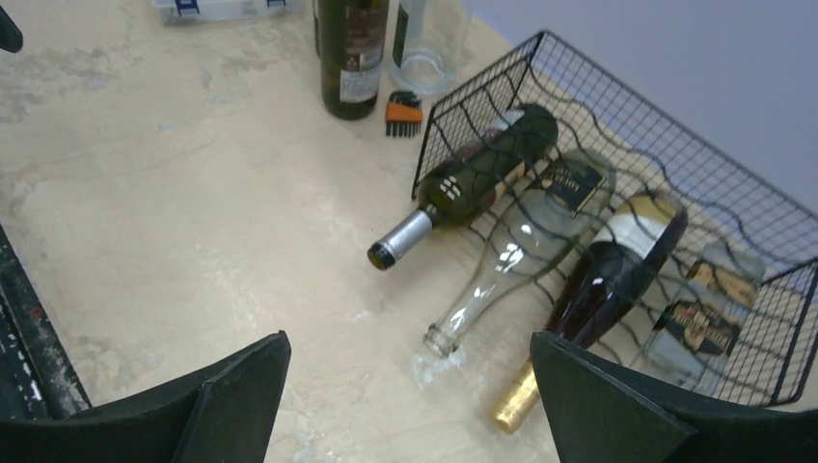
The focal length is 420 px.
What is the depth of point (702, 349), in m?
0.379
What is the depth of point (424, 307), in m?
0.447
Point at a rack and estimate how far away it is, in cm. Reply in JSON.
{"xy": [745, 214], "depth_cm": 54.9}
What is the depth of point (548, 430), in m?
0.406
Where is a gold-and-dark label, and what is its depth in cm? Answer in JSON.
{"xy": [705, 332], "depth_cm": 39.1}
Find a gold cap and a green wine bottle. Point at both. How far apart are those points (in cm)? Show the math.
Gold cap: at (521, 397), depth ≈ 37.1 cm
Green wine bottle: at (362, 47), depth ≈ 45.3 cm
Offset in the image plane ≈ 38.0 cm
Depth offset = 45.3 - 37.1 = 8.2 cm
Straight-line distance = sqrt(offset in the image plane^2 + depth offset^2) = sqrt(38.0^2 + 8.2^2) = 38.9 cm
